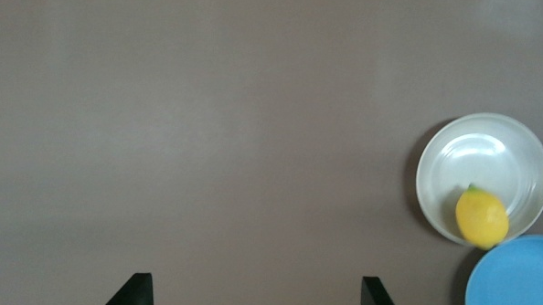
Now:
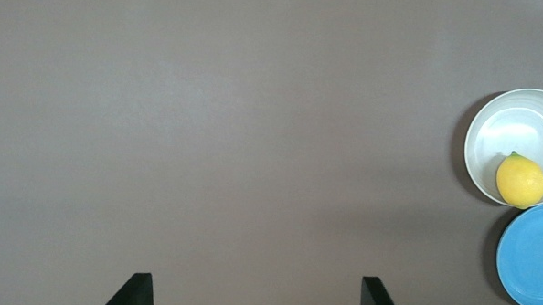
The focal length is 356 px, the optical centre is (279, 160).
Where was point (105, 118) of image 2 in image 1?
[25, 177]
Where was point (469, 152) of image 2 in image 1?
[422, 187]
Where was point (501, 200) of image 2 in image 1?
[462, 240]
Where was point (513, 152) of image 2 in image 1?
[471, 185]
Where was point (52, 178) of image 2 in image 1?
out of view
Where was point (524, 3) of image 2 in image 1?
[467, 21]
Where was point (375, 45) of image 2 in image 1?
[309, 77]
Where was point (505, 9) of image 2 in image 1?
[448, 29]
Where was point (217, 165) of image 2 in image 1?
[148, 220]
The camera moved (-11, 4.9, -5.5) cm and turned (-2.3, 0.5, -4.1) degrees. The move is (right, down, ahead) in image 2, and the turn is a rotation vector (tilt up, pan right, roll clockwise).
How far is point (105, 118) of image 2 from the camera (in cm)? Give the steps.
Match in image 1: (25, 177)
Lens distortion: small
Corrected for the turn = (25, 177) rotated by (2.3, -0.5, 4.1) degrees = (20, 144)
Parallax in x = 20 − 105 = -85 px
Pixels from centre = 20 − 279 = -259 px
Depth = (focal length × move right − pixels from centre × move ahead) ÷ parallax = (356 × (-11) − (-259) × (-5.5)) ÷ (-85) = (-3916 − 1424.5) ÷ (-85) = -5340.5 ÷ (-85) = 62.8 cm
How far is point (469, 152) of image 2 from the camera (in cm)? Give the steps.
Match in image 1: (422, 187)
Lens distortion: small
Corrected for the turn = (422, 187) rotated by (2.3, -0.5, 4.1) degrees = (416, 183)
Parallax in x = 416 − 469 = -53 px
Pixels from centre = 416 − 279 = 137 px
Depth = (focal length × move right − pixels from centre × move ahead) ÷ parallax = (356 × (-11) − 137 × (-5.5)) ÷ (-53) = (-3916 − (-753.5)) ÷ (-53) = -3162.5 ÷ (-53) = 59.7 cm
